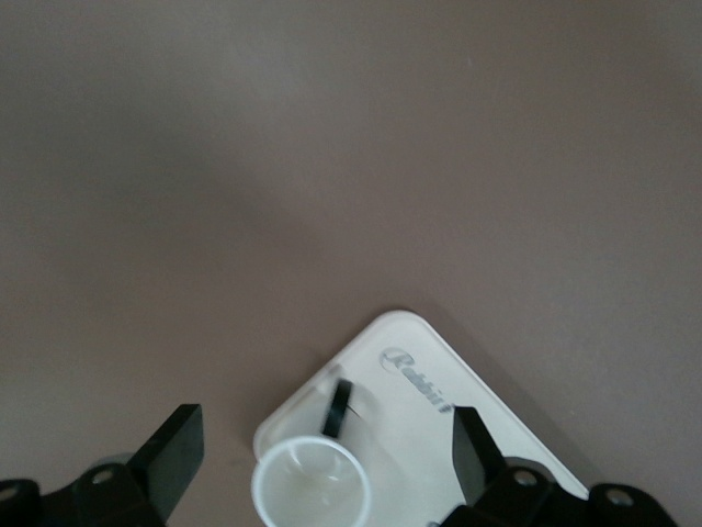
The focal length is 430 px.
Say the move that gets the fingers lined up with the cup at (310,484). Not visible? Then just say 'absent'.
left 32 mm; down 165 mm
